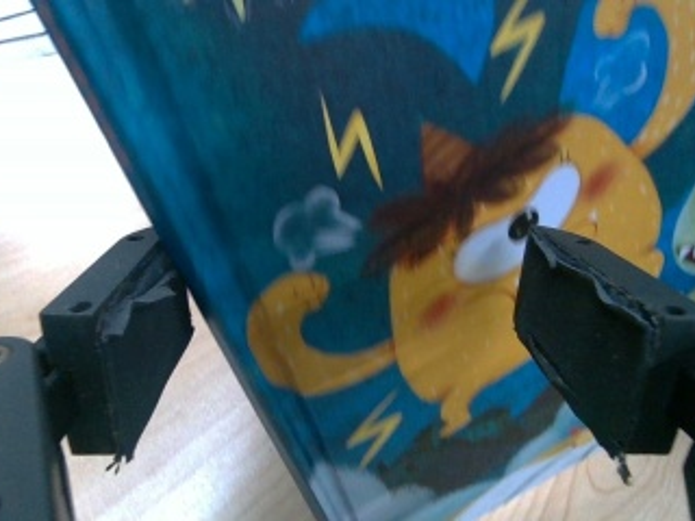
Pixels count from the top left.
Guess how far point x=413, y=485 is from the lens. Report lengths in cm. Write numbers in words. fifteen centimetres
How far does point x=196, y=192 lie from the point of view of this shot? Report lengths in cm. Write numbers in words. eight centimetres
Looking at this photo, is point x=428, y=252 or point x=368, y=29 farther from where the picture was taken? point x=428, y=252
